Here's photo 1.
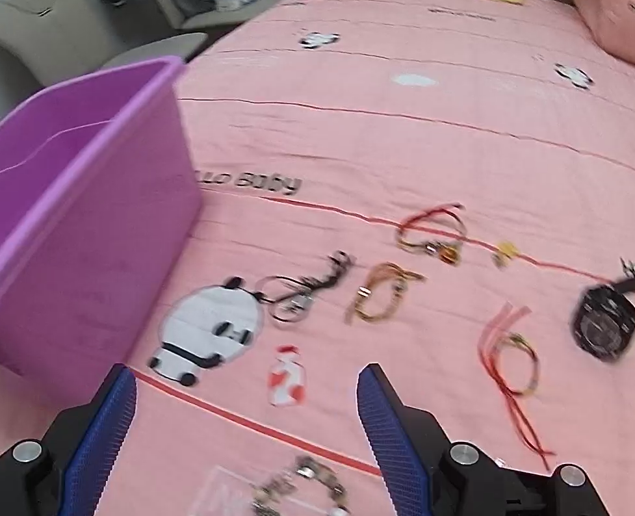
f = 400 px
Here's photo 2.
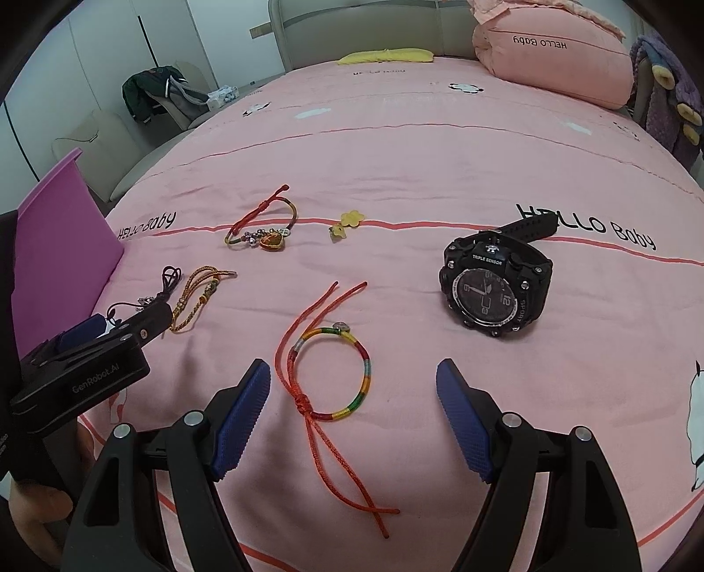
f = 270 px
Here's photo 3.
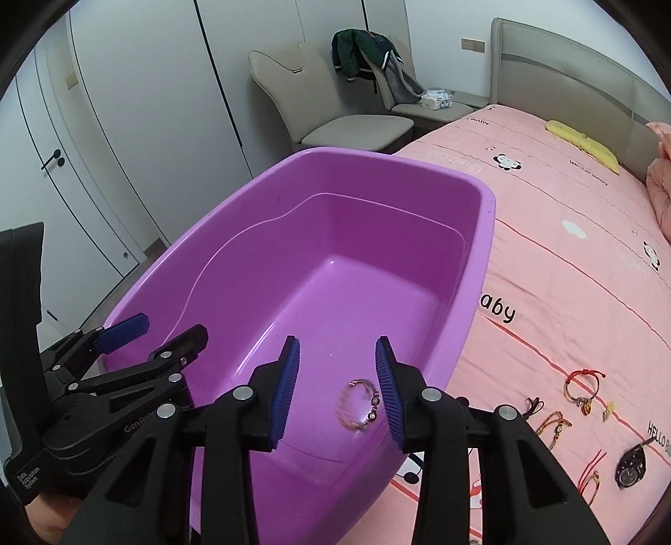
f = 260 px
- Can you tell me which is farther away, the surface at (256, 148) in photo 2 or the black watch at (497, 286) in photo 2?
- The surface at (256, 148) in photo 2.
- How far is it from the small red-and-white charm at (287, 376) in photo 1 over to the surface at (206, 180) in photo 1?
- Approximately 300 mm.
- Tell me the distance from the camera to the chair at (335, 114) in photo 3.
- Approximately 1030 mm.
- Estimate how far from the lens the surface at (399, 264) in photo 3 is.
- Approximately 360 mm.
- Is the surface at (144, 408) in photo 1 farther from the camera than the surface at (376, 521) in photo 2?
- Yep.
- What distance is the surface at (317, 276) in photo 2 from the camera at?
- Approximately 190 mm.
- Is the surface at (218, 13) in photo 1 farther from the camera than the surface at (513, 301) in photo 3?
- Yep.
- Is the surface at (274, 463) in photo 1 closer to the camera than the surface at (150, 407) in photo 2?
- Nope.
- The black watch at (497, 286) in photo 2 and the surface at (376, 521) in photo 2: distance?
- Approximately 128 mm.
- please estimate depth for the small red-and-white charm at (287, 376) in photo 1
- Approximately 310 mm.
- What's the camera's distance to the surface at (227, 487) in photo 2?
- Approximately 110 mm.
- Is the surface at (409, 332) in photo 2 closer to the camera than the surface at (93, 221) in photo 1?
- Yep.
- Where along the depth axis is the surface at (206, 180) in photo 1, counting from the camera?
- Approximately 502 mm.
